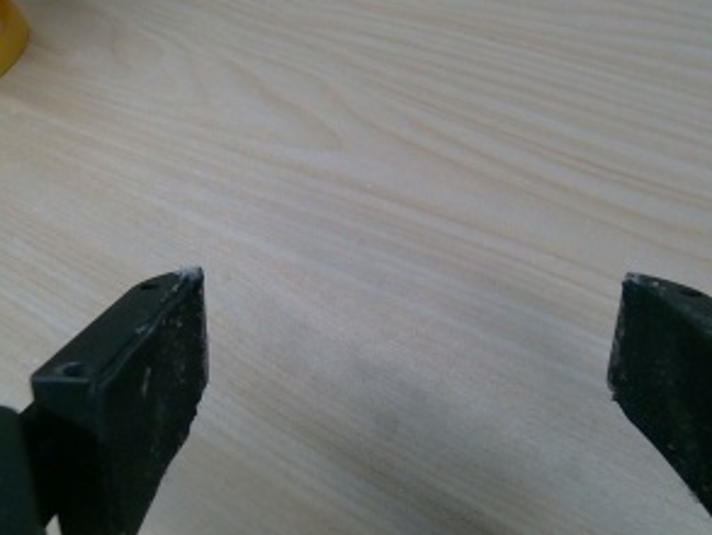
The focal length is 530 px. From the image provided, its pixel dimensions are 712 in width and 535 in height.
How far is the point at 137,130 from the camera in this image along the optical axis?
0.188m

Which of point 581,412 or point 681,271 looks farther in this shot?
point 681,271

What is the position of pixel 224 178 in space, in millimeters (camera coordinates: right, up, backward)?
(-44, 30, -176)

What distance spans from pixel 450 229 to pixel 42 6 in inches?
8.23

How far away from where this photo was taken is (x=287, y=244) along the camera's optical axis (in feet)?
0.529

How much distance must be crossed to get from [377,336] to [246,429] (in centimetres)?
4.2

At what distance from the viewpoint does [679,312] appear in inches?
3.08

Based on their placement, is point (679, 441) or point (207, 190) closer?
point (679, 441)

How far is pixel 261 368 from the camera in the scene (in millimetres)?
141

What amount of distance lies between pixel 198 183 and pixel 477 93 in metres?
0.106

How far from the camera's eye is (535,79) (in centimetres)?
19.7

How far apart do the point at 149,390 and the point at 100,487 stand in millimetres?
13

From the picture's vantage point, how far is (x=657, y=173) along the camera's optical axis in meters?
0.172

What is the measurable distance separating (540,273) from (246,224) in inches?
3.55

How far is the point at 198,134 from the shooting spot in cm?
18.7

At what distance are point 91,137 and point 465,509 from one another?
17.1 cm

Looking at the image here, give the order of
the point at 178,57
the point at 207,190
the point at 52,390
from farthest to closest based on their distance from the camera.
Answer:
the point at 178,57 > the point at 207,190 > the point at 52,390

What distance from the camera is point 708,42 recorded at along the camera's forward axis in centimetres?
20.6

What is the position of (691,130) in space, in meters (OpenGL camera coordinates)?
(0.117, 0.048, -0.182)

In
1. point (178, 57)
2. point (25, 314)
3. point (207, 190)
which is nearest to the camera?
point (25, 314)

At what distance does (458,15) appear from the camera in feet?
0.715

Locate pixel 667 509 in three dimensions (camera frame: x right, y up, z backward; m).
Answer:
(0.071, -0.055, -0.121)

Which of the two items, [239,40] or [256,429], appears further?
[239,40]
